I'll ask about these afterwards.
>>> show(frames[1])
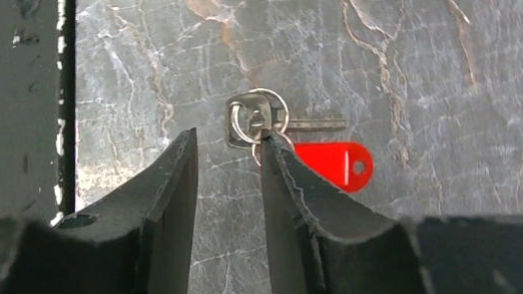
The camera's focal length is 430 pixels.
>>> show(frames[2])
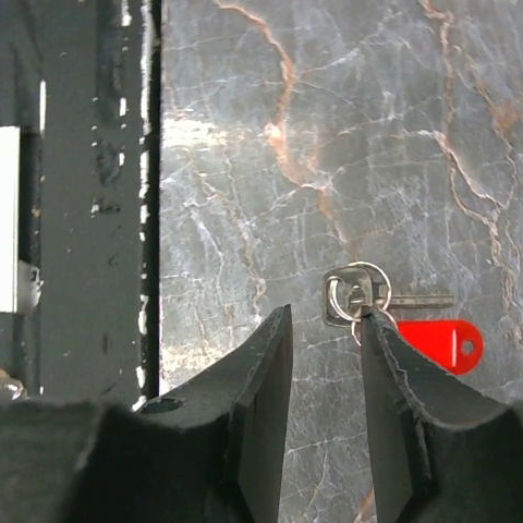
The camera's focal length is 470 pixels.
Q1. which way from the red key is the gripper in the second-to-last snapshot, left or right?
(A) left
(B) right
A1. (A) left

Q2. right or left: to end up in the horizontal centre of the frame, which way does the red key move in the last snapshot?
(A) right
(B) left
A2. (B) left

